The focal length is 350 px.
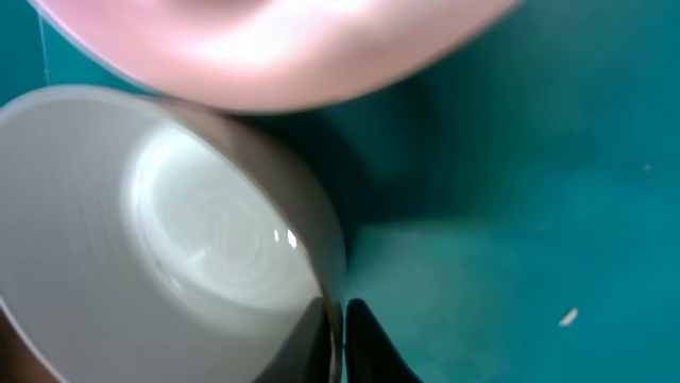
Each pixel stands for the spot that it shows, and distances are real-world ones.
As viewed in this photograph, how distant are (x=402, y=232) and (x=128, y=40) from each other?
10.9 cm

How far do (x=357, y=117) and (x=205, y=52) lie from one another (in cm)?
5.3

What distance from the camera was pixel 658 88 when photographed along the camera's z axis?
0.283 feet

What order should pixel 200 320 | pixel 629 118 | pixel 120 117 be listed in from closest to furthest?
pixel 629 118, pixel 120 117, pixel 200 320

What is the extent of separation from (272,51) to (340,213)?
5.7 cm

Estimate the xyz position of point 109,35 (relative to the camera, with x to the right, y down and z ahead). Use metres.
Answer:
(-0.072, -0.049, 0.109)

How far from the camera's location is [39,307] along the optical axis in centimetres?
12.0

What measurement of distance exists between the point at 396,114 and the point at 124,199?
0.109 metres

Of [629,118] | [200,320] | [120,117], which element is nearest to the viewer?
[629,118]

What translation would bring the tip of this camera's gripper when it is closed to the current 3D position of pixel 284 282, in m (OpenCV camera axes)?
(-0.020, 0.001, 0.038)

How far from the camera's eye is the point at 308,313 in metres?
0.083

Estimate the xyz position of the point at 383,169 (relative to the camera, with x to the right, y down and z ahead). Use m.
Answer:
(0.015, -0.007, 0.113)

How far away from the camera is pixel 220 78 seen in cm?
11.1

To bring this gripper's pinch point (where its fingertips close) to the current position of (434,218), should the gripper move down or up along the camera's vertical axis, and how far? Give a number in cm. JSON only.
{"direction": "up", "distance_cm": 2.5}

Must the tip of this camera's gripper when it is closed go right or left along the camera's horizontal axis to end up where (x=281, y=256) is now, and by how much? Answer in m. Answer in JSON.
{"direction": "left", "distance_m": 0.021}

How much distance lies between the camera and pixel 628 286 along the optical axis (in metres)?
0.104

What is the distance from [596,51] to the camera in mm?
87

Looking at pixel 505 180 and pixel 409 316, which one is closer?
pixel 505 180

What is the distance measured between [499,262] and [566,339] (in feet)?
0.120

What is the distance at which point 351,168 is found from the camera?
116 mm

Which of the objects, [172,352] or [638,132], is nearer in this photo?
[638,132]

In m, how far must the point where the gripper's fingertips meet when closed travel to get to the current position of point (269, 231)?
0.046

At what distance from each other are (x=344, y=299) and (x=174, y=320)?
0.232 feet

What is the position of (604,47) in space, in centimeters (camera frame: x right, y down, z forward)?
(6.8, -3.6, 8.6)

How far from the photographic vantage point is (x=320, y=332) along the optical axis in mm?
73

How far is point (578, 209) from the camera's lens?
3.96 inches

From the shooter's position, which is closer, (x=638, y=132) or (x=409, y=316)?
(x=638, y=132)
